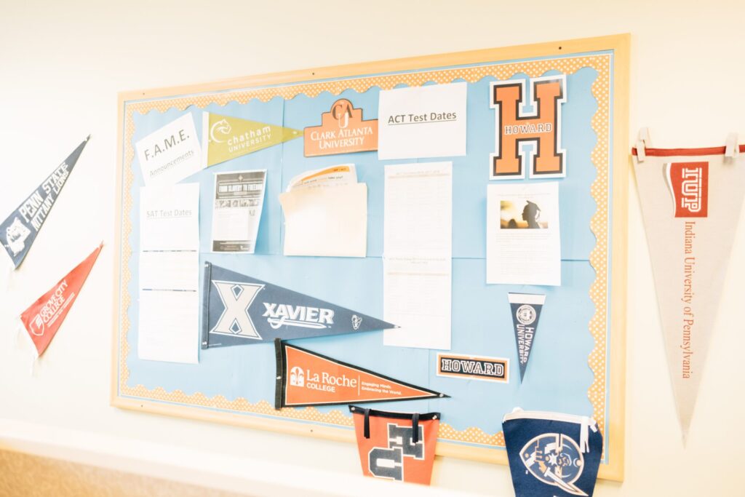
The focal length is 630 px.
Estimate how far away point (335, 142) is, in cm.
213.4
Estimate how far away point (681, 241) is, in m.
1.789
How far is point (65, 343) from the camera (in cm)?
255.4
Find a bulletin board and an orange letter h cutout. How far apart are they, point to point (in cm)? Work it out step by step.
Bulletin board: at (357, 284), depth ~ 209.3 cm
Orange letter h cutout: at (528, 128), depth ~ 191.8 cm
Offset across the image ~ 71.3 cm
Depth offset = 209.3 - 191.8 = 17.5 cm
Total distance = sqrt(offset across the image**2 + depth offset**2) = sqrt(71.3**2 + 17.5**2) = 73.4 cm
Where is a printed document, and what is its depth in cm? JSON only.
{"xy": [419, 255], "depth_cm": 202.4}
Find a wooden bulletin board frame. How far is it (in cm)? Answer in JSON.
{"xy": [375, 68], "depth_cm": 208.5}
